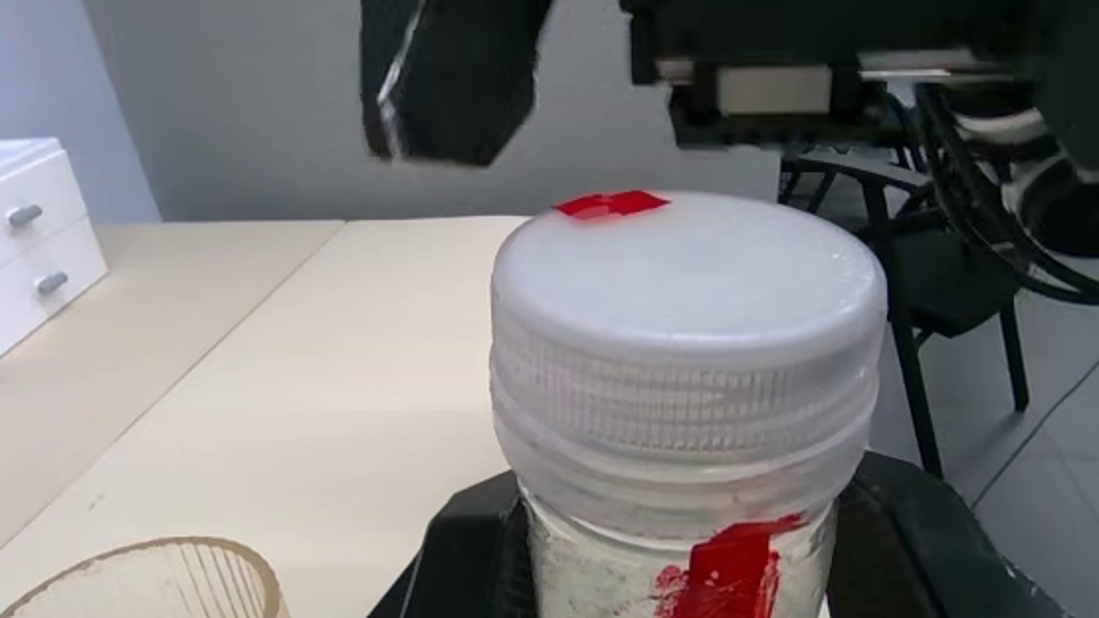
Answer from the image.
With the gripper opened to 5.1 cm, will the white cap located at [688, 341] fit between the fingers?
yes
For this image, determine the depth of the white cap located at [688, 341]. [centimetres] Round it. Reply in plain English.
The camera sees the white cap located at [688, 341] at a depth of 6 cm.
